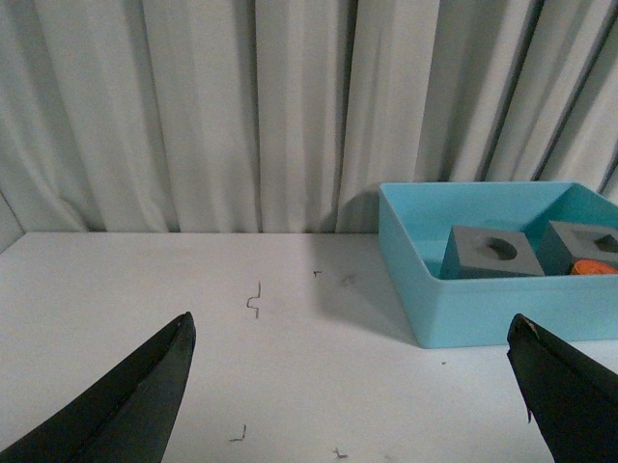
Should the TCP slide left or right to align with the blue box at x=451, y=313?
Right for the blue box.
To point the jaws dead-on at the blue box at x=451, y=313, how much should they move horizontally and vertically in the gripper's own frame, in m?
You'd move 0.139m to the right and 0.197m down.
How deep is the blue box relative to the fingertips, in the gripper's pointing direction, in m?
Roughly 0.227m ahead of the tips.
